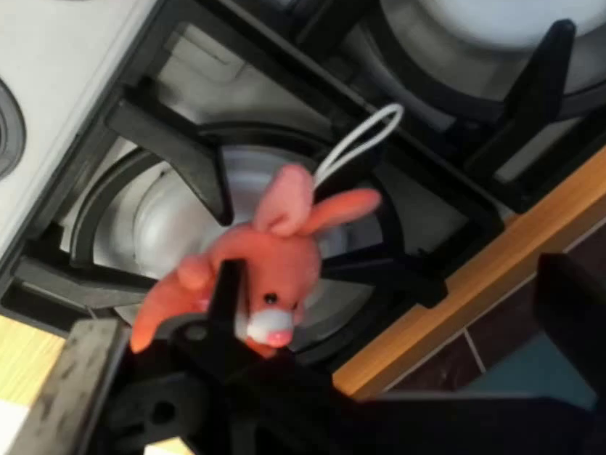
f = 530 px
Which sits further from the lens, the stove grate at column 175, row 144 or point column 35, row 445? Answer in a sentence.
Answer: As for point column 35, row 445 and the stove grate at column 175, row 144, the farther away is the stove grate at column 175, row 144.
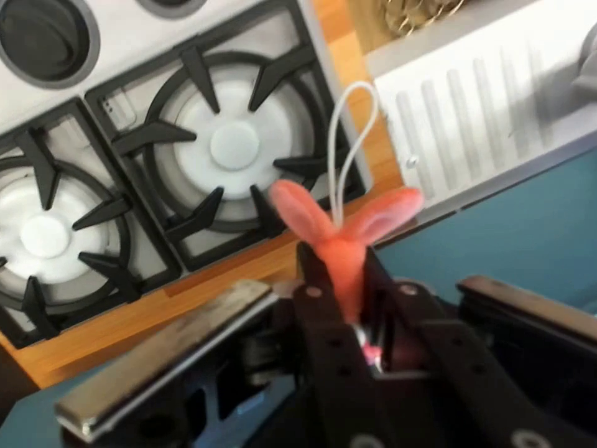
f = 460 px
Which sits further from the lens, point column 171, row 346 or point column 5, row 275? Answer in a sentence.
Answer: As for point column 5, row 275 and point column 171, row 346, the farther away is point column 5, row 275.
